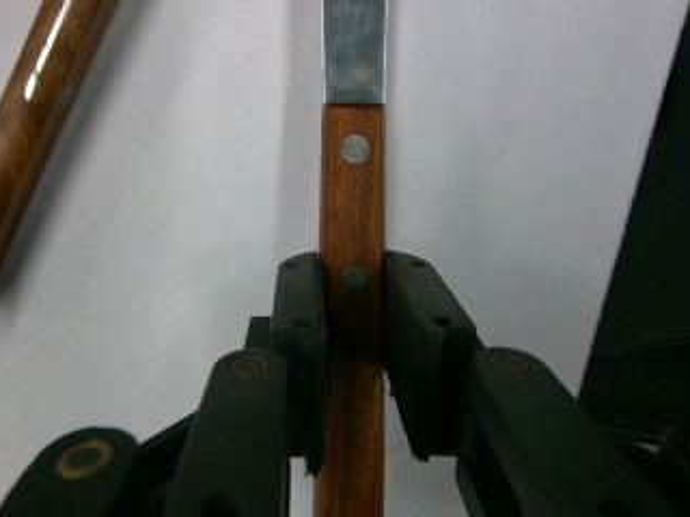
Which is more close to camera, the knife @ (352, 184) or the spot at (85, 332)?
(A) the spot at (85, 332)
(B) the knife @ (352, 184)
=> (B) the knife @ (352, 184)
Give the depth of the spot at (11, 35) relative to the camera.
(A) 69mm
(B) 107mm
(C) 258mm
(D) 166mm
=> (B) 107mm
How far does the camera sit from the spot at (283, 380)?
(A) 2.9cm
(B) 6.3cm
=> (B) 6.3cm
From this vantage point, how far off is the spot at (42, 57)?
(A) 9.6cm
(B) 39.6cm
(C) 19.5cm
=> (A) 9.6cm
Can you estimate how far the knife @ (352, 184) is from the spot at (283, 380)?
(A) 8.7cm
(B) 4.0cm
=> (B) 4.0cm
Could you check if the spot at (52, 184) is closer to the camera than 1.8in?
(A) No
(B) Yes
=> (A) No
